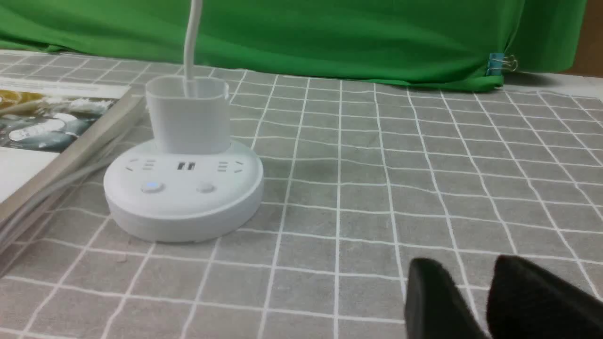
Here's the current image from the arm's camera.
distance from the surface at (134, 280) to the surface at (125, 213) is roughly 5.4 centimeters
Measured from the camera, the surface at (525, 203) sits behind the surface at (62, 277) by 11.6 centimeters.
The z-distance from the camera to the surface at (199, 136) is 38.6 centimeters.
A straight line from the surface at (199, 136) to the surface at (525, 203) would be 31.9 centimeters long.
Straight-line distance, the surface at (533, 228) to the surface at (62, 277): 38.9 centimeters.
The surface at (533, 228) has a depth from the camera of 39.0 centimeters.
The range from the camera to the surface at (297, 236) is 36.0 centimeters.
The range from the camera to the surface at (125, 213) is 33.3 centimeters.
